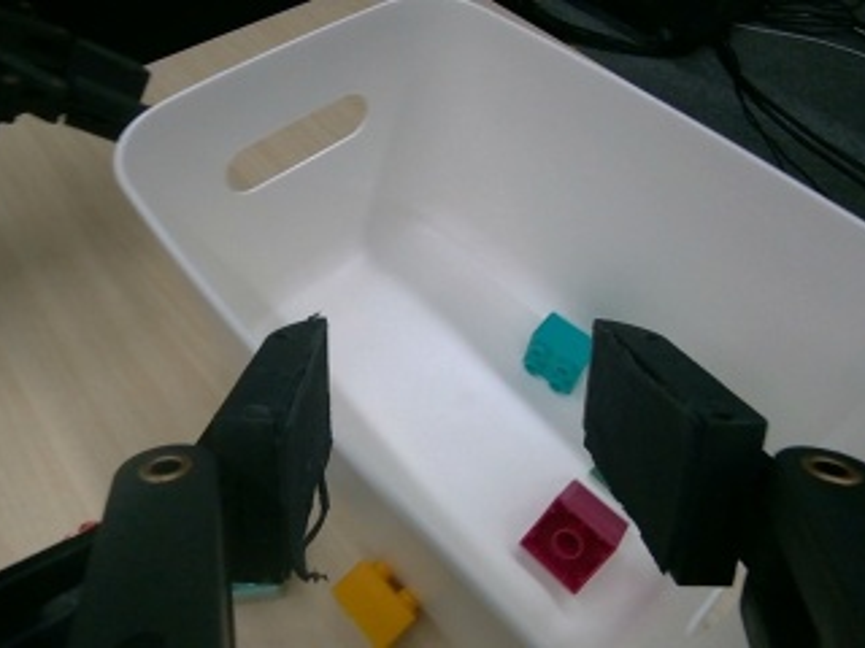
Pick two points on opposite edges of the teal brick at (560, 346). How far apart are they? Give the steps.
True size: about 3.5 cm
Edge pixels: (543, 382), (572, 324)
Size in pixels = sqrt((572 - 543)^2 + (382 - 324)^2) = 65 px
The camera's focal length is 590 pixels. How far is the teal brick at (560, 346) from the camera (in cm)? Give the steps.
Depth = focal length * true size / size in pixels = 590 * 3.5 / 65 = 31.8 cm
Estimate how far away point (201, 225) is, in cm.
27.2
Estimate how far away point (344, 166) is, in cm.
31.7
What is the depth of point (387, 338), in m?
0.338
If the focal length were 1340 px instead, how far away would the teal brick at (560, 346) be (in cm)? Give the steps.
Depth = focal length * true size / size in pixels = 1340 * 3.5 / 65 = 72.2 cm
